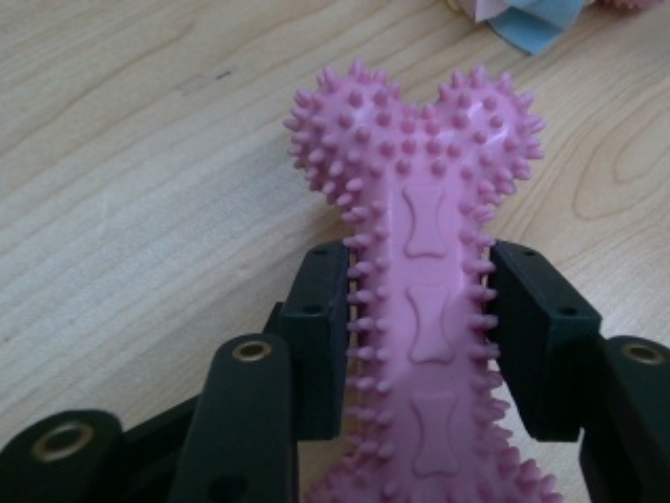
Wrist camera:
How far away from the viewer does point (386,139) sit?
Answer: roughly 84 mm
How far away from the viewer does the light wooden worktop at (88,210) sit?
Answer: roughly 136 mm
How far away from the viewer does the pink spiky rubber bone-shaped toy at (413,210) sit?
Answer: roughly 81 mm
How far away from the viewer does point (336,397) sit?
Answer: roughly 76 mm
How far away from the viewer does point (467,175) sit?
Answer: roughly 84 mm
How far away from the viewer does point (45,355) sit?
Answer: roughly 126 mm
